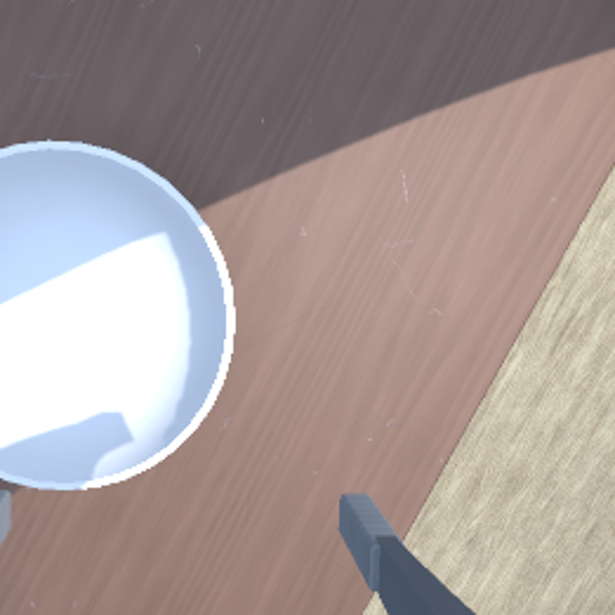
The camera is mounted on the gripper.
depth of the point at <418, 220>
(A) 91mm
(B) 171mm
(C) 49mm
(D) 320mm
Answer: (D) 320mm
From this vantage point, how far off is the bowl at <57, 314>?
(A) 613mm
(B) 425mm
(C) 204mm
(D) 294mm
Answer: (D) 294mm
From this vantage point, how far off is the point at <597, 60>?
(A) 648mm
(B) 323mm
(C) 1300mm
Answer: (B) 323mm
